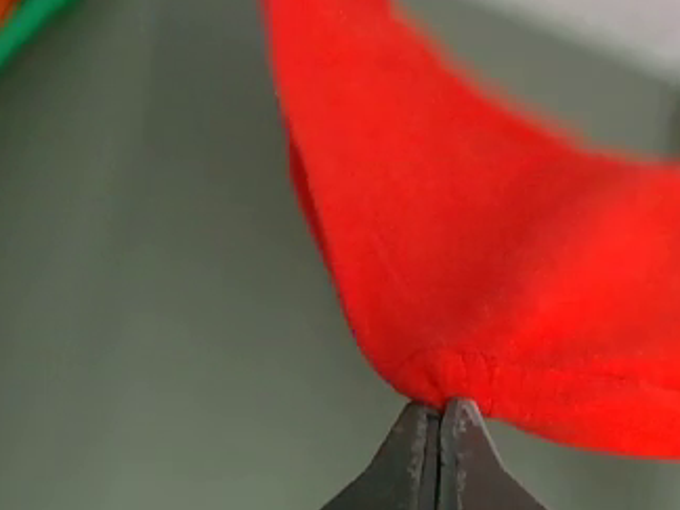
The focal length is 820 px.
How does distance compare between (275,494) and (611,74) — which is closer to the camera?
(275,494)

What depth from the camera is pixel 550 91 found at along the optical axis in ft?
2.381

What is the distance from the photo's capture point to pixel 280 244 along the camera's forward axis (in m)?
0.560

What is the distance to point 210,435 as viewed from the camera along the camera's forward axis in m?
0.498

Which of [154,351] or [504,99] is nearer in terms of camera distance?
[154,351]

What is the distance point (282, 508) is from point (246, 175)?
0.722 ft

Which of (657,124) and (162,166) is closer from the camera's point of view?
(162,166)

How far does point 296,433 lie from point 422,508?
43.7cm

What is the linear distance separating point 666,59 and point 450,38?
26.1 centimetres

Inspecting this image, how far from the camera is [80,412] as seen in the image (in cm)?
47.2

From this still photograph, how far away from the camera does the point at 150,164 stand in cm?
53.9

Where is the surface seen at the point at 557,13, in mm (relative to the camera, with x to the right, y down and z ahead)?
(201, -223, 755)

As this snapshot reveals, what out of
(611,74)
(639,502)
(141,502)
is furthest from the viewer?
(611,74)

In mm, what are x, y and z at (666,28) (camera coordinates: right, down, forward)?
(309, -216, 762)

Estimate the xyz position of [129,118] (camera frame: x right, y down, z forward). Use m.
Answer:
(-0.132, -0.085, 0.543)

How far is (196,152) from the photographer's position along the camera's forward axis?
1.820ft

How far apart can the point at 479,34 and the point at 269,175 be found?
0.834 feet

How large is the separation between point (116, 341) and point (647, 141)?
0.526 metres

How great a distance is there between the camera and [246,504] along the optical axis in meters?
0.493

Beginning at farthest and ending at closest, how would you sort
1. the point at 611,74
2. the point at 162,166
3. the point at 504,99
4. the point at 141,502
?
the point at 611,74
the point at 504,99
the point at 162,166
the point at 141,502

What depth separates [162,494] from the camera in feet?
1.560

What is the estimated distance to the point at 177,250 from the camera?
527 millimetres

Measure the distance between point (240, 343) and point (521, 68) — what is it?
36.7 cm
